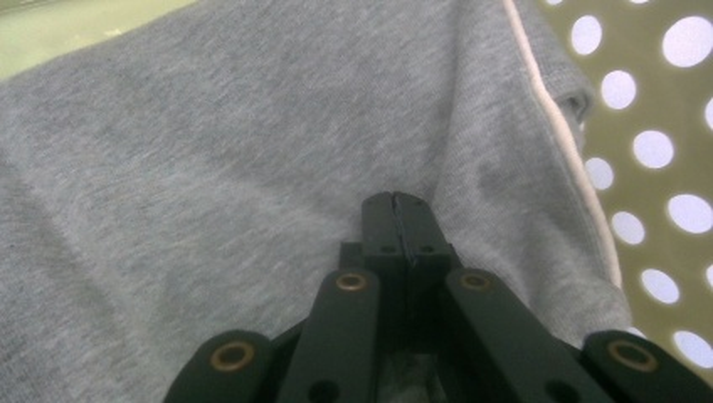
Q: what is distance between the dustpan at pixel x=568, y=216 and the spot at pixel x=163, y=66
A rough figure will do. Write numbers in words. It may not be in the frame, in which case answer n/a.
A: n/a
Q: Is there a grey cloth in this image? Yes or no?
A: Yes.
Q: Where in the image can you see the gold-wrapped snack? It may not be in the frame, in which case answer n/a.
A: n/a
